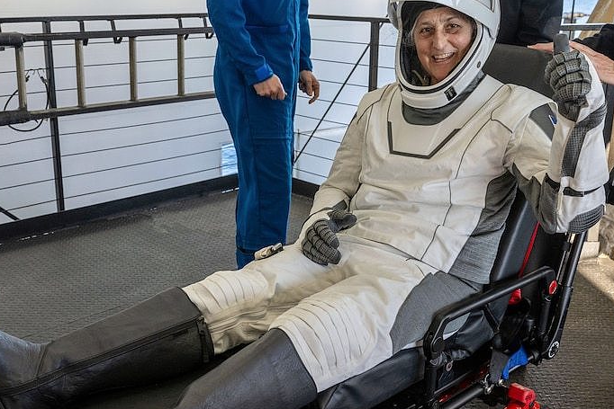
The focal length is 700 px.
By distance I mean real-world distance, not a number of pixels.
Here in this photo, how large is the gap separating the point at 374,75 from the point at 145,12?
231cm

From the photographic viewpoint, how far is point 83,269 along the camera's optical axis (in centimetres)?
311

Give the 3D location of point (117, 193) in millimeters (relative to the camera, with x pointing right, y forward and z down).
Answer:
(-1546, 5706, -88)

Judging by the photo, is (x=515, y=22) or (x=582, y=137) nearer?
(x=582, y=137)

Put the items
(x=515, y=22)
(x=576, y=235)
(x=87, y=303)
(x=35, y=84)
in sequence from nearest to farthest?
(x=576, y=235)
(x=515, y=22)
(x=87, y=303)
(x=35, y=84)

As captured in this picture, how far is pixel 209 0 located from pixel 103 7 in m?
3.02

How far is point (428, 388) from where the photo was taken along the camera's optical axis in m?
1.46

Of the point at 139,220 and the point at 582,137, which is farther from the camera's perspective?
the point at 139,220

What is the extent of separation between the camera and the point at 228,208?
3.95m

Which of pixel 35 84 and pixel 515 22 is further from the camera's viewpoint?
pixel 35 84

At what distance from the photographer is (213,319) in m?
1.59

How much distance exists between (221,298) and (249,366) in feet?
0.96

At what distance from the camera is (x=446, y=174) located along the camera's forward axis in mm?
1697

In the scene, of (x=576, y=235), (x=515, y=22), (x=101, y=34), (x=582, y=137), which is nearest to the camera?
(x=582, y=137)

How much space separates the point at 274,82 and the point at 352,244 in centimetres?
79

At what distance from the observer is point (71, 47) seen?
4.92 meters

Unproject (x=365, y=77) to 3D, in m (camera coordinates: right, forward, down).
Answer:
(0.63, 7.56, -1.37)

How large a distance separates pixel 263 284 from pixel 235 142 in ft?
3.19

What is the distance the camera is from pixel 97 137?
543 cm

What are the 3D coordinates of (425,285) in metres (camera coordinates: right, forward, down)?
(0.26, 1.58, 0.18)

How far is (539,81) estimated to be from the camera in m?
1.77

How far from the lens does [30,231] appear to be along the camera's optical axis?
344 cm

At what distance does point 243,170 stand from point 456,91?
992 millimetres
